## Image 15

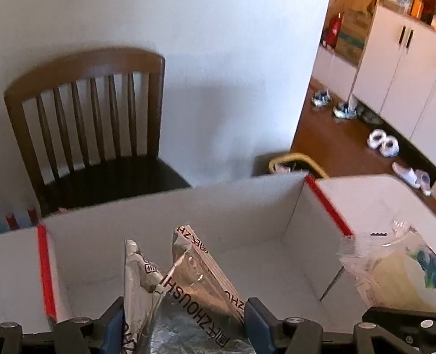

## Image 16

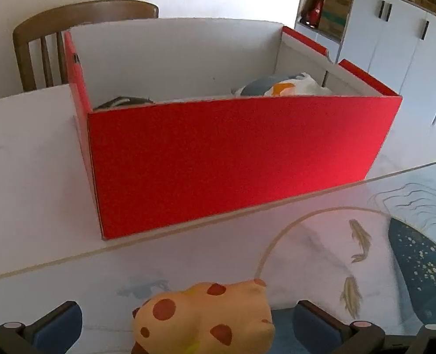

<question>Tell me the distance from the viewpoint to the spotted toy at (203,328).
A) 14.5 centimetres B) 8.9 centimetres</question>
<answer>A) 14.5 centimetres</answer>
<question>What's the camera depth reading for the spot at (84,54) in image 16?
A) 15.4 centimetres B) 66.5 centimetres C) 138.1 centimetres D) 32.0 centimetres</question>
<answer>D) 32.0 centimetres</answer>
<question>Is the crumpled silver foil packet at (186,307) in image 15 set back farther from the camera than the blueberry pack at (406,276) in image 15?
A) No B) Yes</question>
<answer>A) No</answer>
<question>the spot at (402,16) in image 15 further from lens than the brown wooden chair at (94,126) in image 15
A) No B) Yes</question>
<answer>B) Yes</answer>
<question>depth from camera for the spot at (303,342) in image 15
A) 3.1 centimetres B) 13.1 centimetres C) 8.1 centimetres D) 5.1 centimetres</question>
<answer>C) 8.1 centimetres</answer>
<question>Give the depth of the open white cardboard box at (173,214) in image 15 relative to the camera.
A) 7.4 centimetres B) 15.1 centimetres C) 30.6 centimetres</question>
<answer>C) 30.6 centimetres</answer>
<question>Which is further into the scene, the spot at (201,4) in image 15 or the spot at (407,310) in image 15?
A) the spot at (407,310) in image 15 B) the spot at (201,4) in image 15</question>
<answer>B) the spot at (201,4) in image 15</answer>
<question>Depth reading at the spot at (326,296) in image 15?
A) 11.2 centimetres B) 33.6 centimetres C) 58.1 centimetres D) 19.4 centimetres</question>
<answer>B) 33.6 centimetres</answer>
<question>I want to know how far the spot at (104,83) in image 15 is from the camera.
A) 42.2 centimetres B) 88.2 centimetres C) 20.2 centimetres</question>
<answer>B) 88.2 centimetres</answer>
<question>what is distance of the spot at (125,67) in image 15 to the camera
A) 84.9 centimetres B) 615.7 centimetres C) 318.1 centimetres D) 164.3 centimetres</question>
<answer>A) 84.9 centimetres</answer>
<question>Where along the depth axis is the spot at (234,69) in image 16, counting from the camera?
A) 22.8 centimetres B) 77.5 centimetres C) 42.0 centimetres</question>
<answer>C) 42.0 centimetres</answer>
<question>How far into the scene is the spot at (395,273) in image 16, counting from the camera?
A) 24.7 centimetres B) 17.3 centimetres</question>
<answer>A) 24.7 centimetres</answer>
